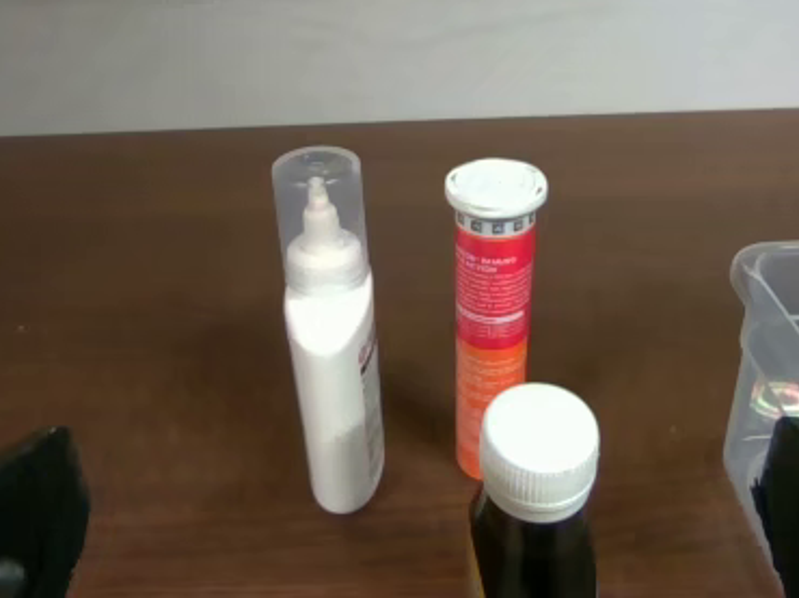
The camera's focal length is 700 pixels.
Input: Which has fewer pixel columns between it and the image's left edge: the white bottle seen at <329, 296> or the dark bottle seen at <540, 435>?
A) the dark bottle
B) the white bottle
Output: B) the white bottle
Input: Suppose you trimmed away the left half of the picture. Would most of the dark bottle seen at <540, 435> remain?
A) yes
B) no
Output: A) yes
Input: Calling sorted(objects, key=lambda o: o.y) on pixel coordinates with y pointing down, which is first, the dark bottle seen at <540, 435> or the white bottle seen at <329, 296>?
A) the white bottle
B) the dark bottle
Output: A) the white bottle
